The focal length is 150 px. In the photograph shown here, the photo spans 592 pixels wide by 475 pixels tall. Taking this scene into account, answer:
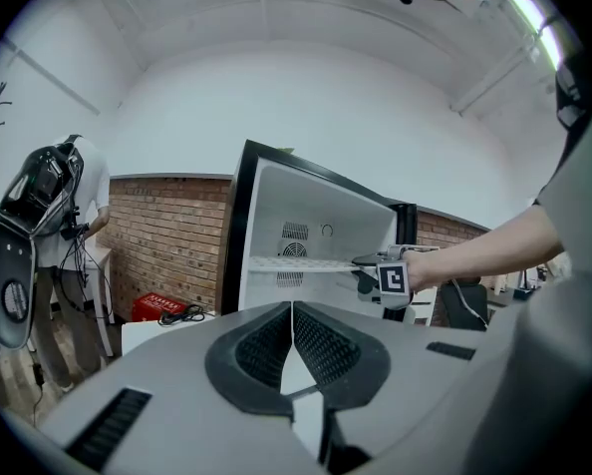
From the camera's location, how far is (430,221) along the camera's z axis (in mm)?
993

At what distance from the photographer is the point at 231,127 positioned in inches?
31.73

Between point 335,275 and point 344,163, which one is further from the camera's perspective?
point 344,163

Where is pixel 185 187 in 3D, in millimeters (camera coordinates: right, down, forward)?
(-804, -363, 913)

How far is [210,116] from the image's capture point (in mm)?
798

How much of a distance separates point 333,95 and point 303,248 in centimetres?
118.4

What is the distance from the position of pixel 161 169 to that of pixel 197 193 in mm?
329

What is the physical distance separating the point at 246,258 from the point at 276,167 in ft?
0.431

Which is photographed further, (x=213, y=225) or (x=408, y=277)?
(x=213, y=225)

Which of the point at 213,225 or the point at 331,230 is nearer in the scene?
the point at 331,230

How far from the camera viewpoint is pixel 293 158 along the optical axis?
20.6 centimetres

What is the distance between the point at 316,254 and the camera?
49.2 centimetres

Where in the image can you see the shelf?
(297, 263)

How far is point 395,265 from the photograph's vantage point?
215 mm

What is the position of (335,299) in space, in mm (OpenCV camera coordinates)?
(140, 222, 507)

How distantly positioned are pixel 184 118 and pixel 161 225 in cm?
84.2

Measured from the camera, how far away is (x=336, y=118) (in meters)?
0.840

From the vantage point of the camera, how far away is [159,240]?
890mm
